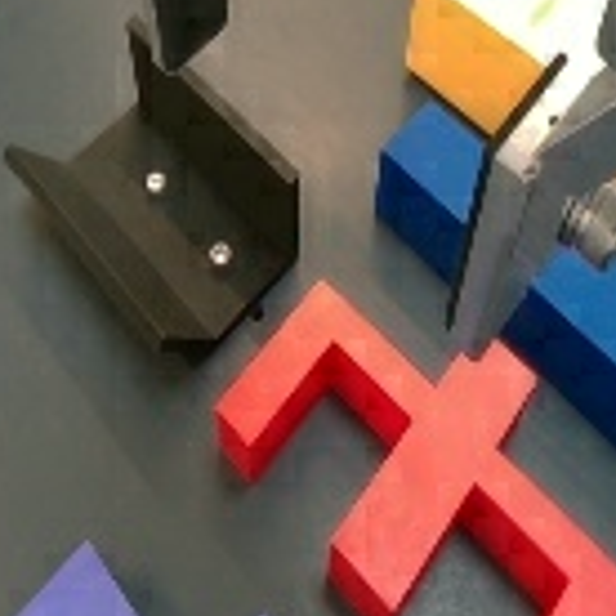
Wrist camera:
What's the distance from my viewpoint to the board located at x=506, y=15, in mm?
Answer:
Around 360 millimeters.
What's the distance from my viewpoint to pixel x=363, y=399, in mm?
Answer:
Around 313 millimeters.
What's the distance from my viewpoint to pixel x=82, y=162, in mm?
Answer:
Around 380 millimeters.
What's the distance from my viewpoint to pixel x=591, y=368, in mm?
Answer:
Around 307 millimeters.
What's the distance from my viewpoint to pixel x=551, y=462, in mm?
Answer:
Around 316 millimeters.
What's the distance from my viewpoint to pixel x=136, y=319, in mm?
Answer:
Around 302 millimeters.
